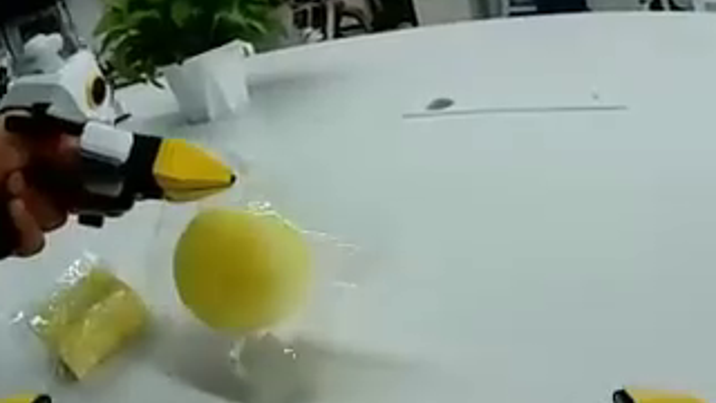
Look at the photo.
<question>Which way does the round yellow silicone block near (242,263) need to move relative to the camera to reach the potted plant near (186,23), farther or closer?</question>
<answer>Farther.</answer>
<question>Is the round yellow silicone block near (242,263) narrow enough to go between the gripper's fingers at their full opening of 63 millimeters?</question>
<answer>No.</answer>
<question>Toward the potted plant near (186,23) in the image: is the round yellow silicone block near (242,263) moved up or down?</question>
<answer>Up.</answer>
